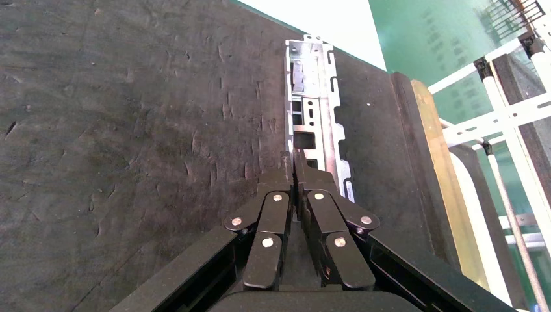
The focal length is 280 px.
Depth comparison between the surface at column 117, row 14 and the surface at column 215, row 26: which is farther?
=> surface at column 215, row 26
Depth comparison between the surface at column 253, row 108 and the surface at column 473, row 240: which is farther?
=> surface at column 473, row 240
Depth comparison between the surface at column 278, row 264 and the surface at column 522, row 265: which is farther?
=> surface at column 522, row 265
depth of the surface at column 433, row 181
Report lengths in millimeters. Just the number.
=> 265
